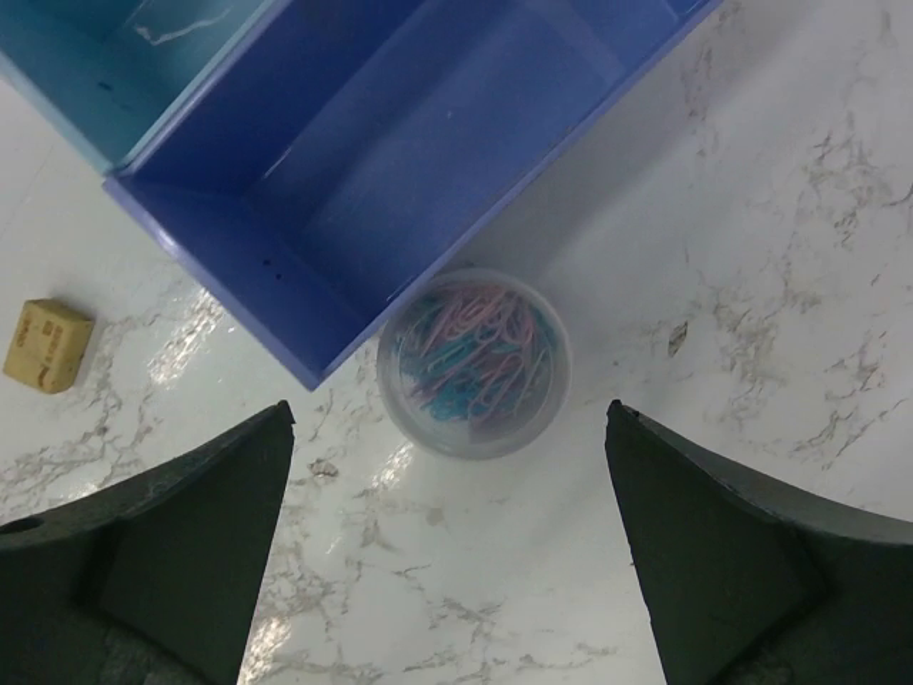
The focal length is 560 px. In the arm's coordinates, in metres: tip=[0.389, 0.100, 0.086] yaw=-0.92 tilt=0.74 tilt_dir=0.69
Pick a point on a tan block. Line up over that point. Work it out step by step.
Tan block: pixel (49, 343)
Going straight down, the gripper lands at: (454, 374)
Error right in the image: about -0.158 m
Error up in the image: about 0.014 m
Image right, in the arm's axes = (cos(yaw), sin(yaw)) = (cos(-0.92), sin(-0.92)) = (0.606, -0.796)
Image up, in the arm's axes = (-sin(yaw), cos(yaw)) = (0.796, 0.606)
Move = error right * image right + error up * image up = -0.158 * (0.606, -0.796) + 0.014 * (0.796, 0.606) = (-0.085, 0.134) m
Target = tip + move = (0.389, 0.100) + (-0.085, 0.134) = (0.304, 0.234) m
Distance to move = sqrt((-0.085)^2 + 0.134^2) = 0.159 m
Lined up before the move (within 0.02 m)? 0.159 >= 0.02, so no
